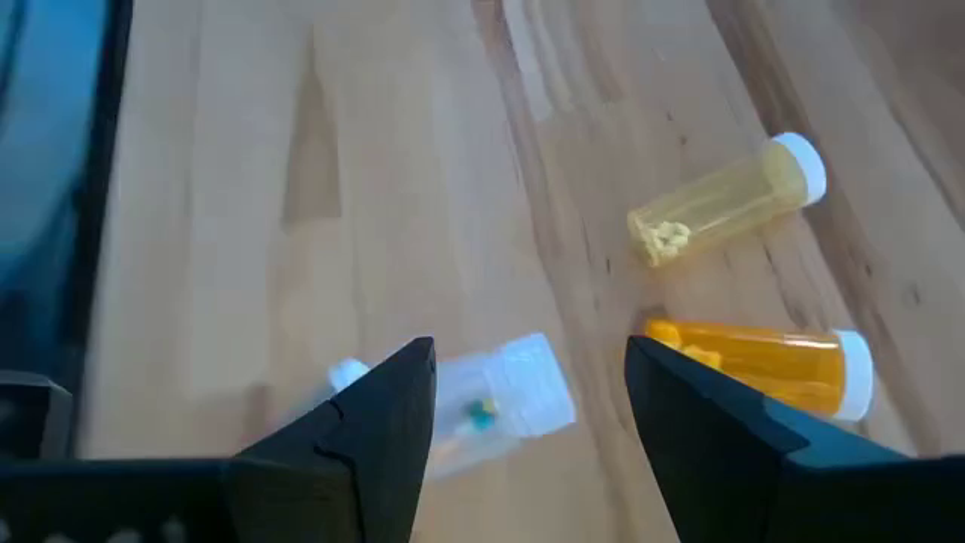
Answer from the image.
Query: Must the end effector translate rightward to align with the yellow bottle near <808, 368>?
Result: Yes
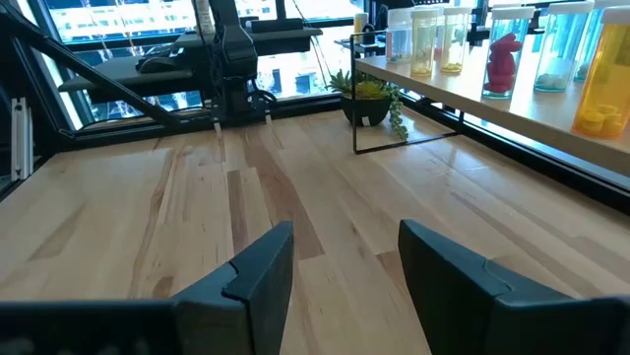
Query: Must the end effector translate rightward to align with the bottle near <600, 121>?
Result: Yes
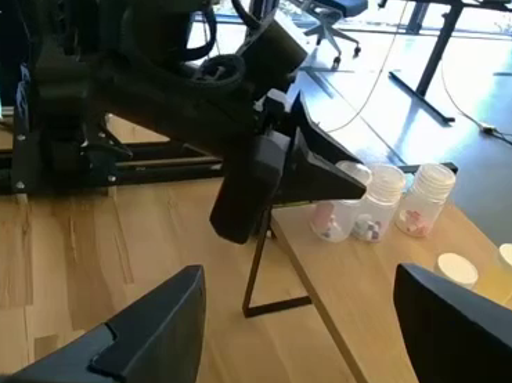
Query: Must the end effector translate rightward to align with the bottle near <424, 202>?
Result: Yes
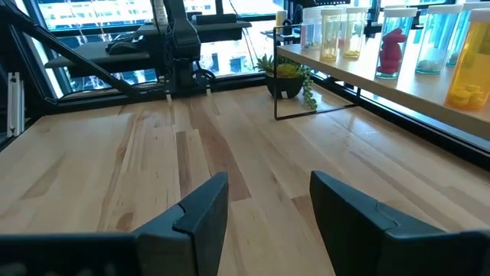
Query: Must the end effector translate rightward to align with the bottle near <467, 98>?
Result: Yes
